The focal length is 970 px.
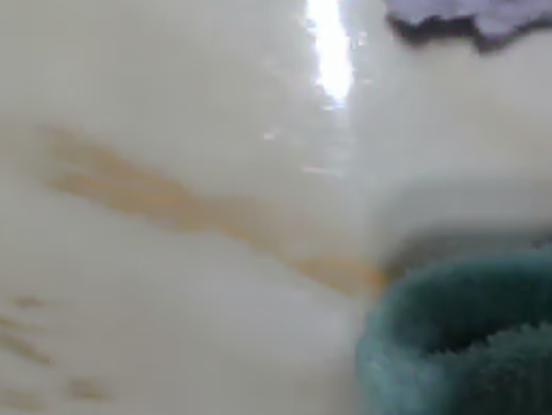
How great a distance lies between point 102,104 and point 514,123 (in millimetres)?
92

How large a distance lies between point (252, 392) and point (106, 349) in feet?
0.114

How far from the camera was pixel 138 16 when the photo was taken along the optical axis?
222 millimetres

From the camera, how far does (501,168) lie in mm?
216

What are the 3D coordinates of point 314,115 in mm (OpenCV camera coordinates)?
(9, -21, 219)

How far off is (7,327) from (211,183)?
0.057 m

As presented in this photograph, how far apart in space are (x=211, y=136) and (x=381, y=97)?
39mm

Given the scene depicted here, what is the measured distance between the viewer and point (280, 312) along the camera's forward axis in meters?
0.223

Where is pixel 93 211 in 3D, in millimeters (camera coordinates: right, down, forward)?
(-41, 1, 226)

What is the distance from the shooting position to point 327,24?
0.218 meters

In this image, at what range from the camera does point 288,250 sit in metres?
0.222

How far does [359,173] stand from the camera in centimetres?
21.9

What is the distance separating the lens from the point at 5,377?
0.753 ft

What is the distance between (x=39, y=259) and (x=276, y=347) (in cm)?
5.7

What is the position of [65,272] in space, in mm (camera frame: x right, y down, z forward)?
(-48, 15, 227)

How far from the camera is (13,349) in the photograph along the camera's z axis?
0.229m

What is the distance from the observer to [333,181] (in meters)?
0.220

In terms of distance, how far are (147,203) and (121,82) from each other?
27mm
